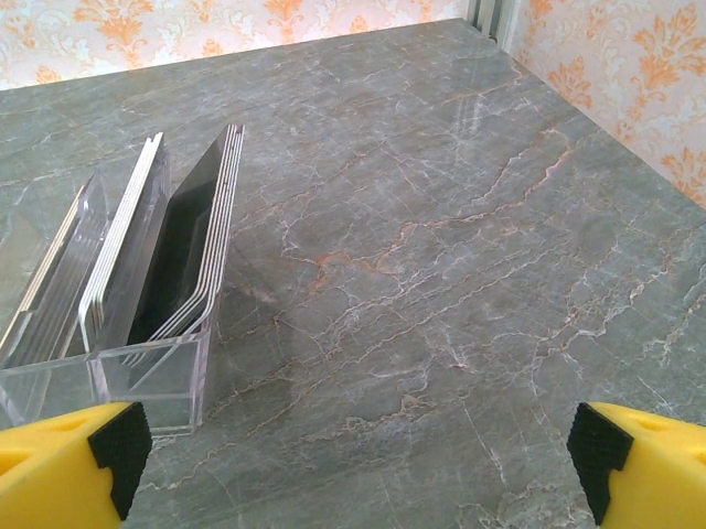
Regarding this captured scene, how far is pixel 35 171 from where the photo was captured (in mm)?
272

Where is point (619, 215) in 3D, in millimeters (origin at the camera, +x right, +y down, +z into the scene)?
(143, -25, 234)

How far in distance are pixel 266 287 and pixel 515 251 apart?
0.126m

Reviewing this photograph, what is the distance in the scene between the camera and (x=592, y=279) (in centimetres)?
20.6

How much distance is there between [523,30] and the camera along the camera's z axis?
419 millimetres

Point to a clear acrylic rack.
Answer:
(153,379)

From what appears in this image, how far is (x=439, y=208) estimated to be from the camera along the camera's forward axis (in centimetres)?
24.0

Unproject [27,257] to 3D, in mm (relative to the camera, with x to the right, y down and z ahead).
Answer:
(-172, -2, 223)

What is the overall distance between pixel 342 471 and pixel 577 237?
0.165m

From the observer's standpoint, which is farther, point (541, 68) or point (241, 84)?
point (541, 68)

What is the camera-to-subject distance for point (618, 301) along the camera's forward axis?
0.647ft

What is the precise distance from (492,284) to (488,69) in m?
0.224

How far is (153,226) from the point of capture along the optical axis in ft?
0.550

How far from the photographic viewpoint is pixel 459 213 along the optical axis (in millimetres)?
238

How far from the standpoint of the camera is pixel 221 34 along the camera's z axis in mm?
386

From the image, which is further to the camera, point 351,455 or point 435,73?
point 435,73

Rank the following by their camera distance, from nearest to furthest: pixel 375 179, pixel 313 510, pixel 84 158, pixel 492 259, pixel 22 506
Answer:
pixel 22 506
pixel 313 510
pixel 492 259
pixel 375 179
pixel 84 158

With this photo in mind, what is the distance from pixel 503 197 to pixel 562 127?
0.299ft
